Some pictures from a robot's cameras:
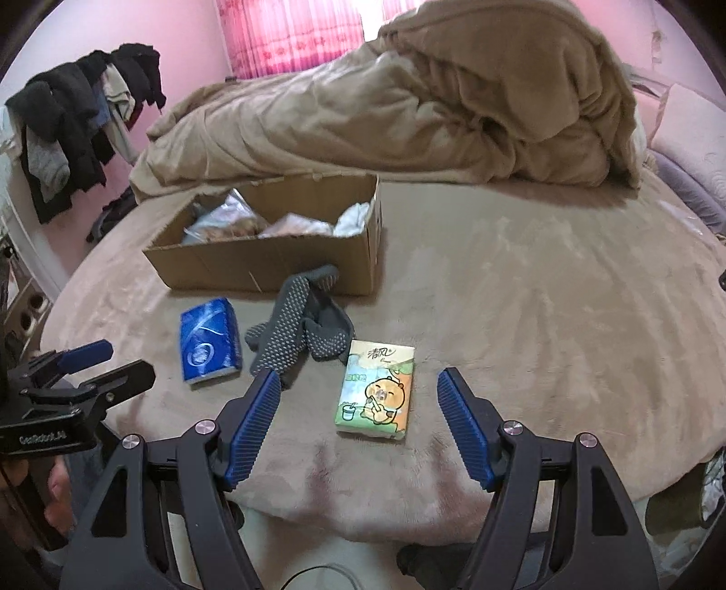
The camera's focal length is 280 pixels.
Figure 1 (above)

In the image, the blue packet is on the left.
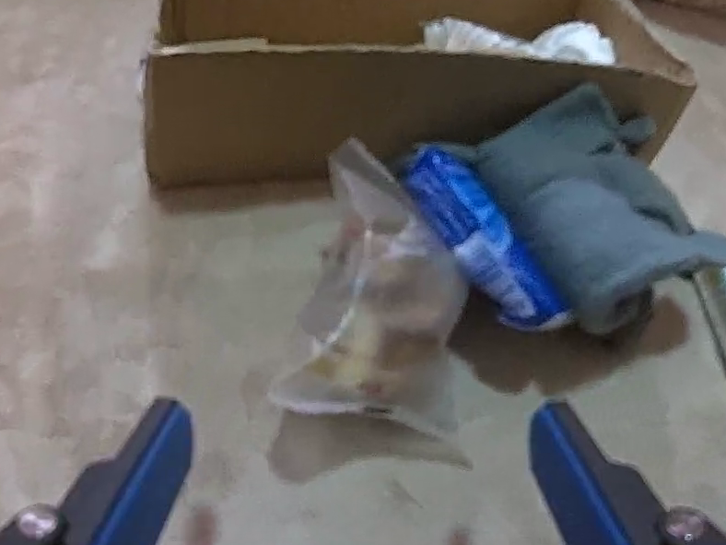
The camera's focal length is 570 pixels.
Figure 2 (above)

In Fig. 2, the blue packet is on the right.
